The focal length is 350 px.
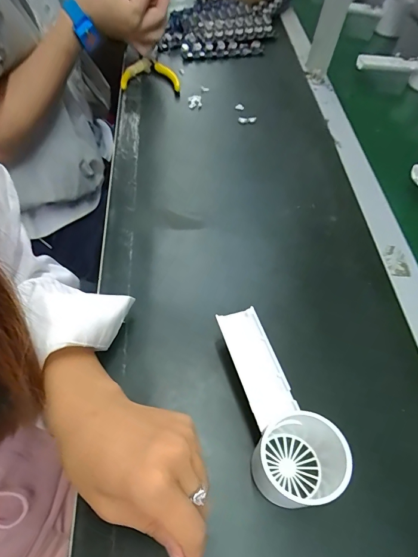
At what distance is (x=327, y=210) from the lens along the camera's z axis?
1.415 ft

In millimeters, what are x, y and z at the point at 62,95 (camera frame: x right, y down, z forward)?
(-235, -281, 611)

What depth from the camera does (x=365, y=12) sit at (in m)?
0.766

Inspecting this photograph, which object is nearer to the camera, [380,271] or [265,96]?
[380,271]

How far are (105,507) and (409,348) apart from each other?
288 mm

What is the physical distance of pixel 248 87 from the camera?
0.594 m

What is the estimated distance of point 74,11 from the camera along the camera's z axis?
0.522 metres

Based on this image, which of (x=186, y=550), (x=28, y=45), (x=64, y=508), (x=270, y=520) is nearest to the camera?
(x=186, y=550)

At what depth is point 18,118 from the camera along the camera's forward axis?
0.612 metres

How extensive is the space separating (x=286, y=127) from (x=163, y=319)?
353 millimetres

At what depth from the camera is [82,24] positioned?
0.523 metres

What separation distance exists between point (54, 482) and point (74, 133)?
554mm

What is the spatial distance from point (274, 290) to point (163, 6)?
0.451 metres

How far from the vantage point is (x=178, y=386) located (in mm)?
294

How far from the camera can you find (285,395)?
0.817ft

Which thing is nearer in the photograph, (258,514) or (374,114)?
(258,514)

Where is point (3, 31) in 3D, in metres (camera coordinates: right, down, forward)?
(-0.259, -0.300, 0.495)

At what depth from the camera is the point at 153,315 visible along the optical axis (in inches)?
13.84

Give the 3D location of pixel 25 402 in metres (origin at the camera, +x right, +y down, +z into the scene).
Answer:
(-0.114, 0.078, 0.202)

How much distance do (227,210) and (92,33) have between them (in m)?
0.322

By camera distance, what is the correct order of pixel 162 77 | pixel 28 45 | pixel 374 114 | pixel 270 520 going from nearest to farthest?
pixel 270 520 → pixel 28 45 → pixel 162 77 → pixel 374 114

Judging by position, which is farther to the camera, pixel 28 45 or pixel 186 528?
pixel 28 45

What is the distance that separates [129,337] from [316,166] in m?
0.341
